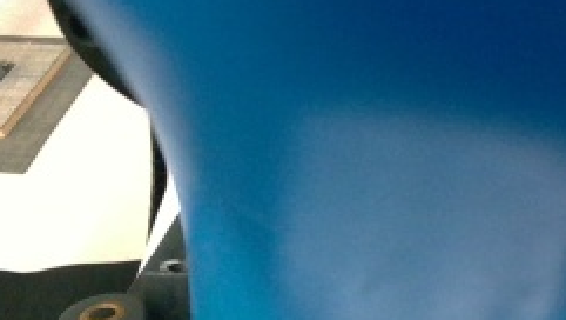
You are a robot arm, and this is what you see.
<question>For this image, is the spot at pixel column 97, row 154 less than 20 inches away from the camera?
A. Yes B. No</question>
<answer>B.</answer>
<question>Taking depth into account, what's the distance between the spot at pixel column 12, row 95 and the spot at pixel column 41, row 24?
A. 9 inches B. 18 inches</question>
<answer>B.</answer>
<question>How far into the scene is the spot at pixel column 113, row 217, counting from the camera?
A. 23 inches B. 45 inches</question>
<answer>B.</answer>
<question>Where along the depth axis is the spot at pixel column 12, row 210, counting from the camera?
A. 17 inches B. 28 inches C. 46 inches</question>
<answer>C.</answer>
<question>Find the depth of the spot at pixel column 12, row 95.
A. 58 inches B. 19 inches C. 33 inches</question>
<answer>A.</answer>
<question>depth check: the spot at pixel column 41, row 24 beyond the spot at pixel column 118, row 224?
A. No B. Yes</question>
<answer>B.</answer>
